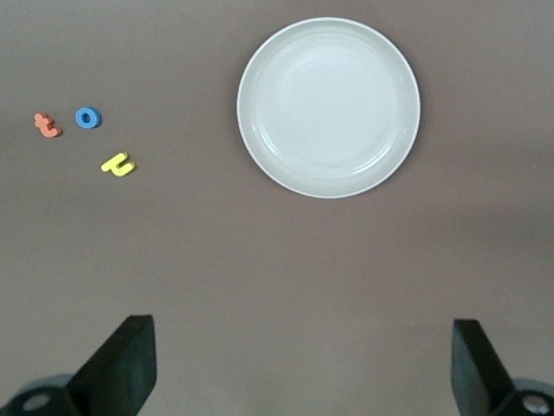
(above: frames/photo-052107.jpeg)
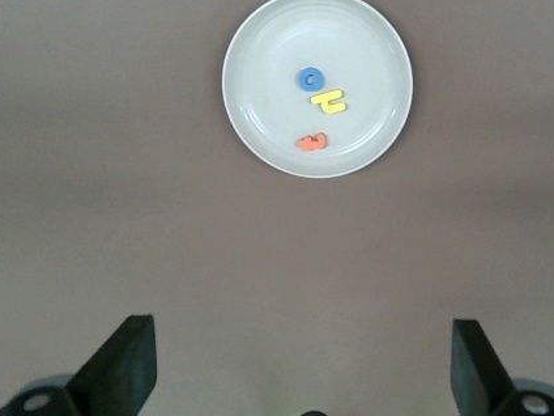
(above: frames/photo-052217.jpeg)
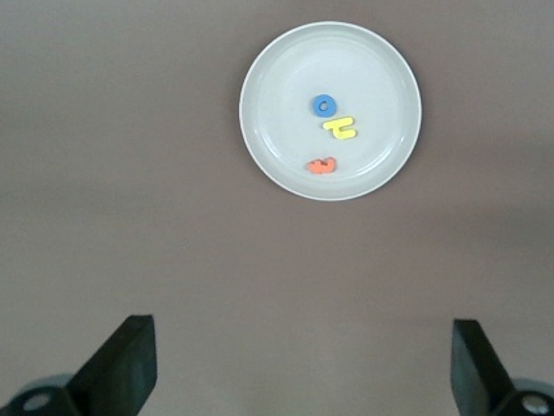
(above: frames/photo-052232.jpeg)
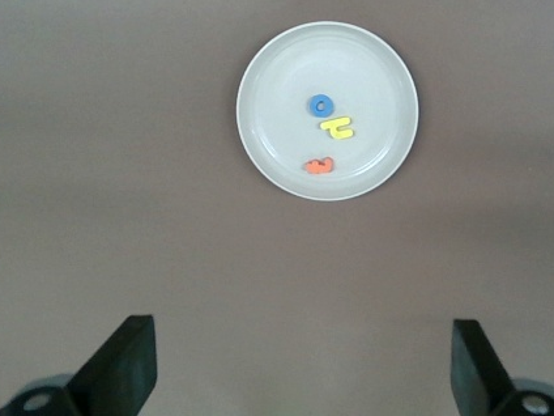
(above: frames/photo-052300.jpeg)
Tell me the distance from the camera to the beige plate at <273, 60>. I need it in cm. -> around 55.5 cm
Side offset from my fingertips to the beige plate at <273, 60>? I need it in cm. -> left by 6.0 cm
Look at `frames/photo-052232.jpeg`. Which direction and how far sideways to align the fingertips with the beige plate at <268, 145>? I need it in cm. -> left by 6.9 cm
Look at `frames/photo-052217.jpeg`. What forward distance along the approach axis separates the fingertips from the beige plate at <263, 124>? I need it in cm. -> around 40.6 cm
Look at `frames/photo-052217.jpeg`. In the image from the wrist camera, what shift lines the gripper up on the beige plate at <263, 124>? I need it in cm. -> left by 7.2 cm and up by 3.6 cm
